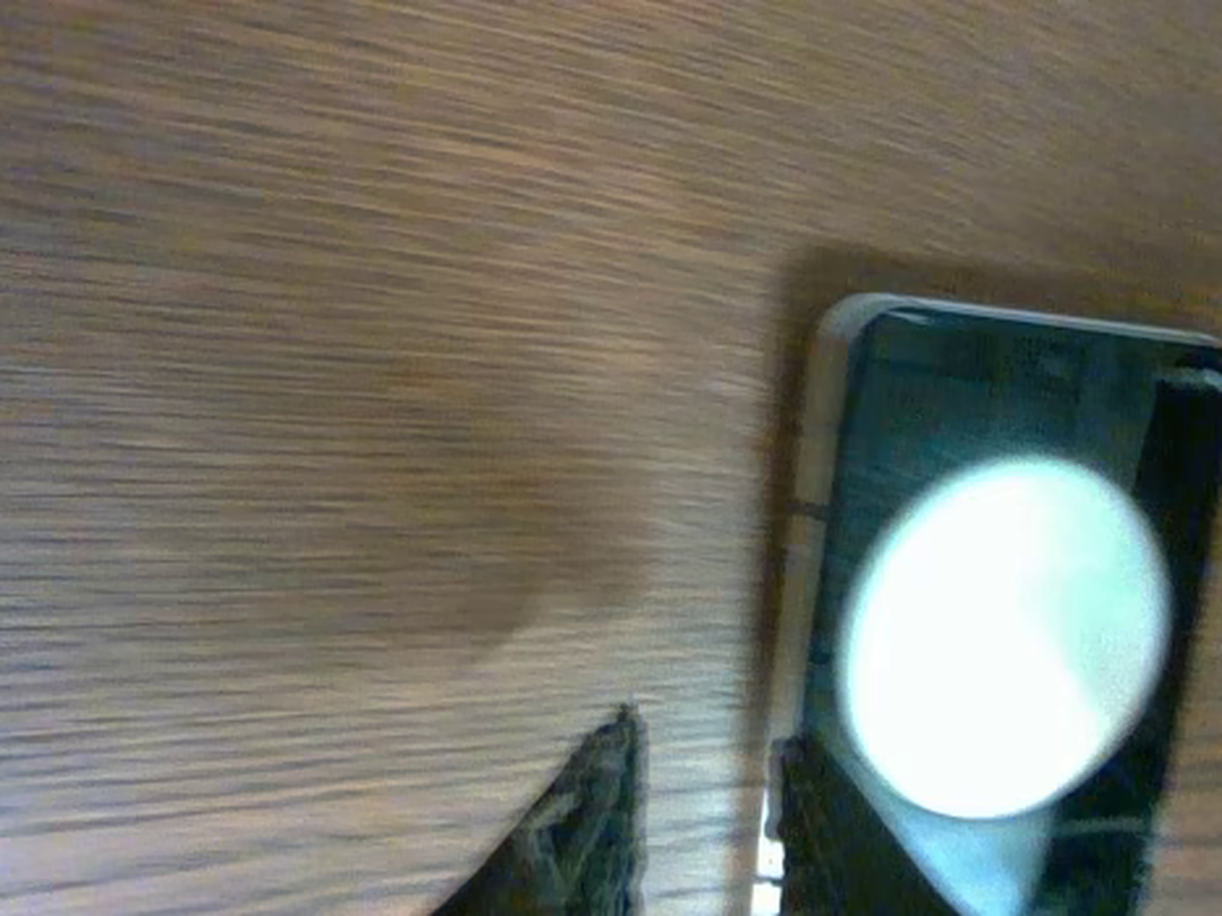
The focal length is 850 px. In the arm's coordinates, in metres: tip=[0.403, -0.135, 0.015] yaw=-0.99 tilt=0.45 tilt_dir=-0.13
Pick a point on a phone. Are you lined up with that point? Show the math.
Phone: at (951, 383)
Where the gripper would land: (661, 691)
Error right in the image ≈ 0.039 m
Error up in the image ≈ 0.044 m
Image right, in the arm's axes = (cos(yaw), sin(yaw)) = (cos(-0.99), sin(-0.99)) = (0.549, -0.836)
Image up, in the arm's axes = (-sin(yaw), cos(yaw)) = (0.836, 0.549)
Move = error right * image right + error up * image up = 0.039 * (0.549, -0.836) + 0.044 * (0.836, 0.549) = (0.058, -0.008) m
Target = tip + move = (0.403, -0.135) + (0.058, -0.008) = (0.461, -0.143) m
Distance to move = sqrt(0.058^2 + (-0.008)^2) = 0.059 m
Lined up (within 0.02 m)? 0.059 >= 0.02, so no
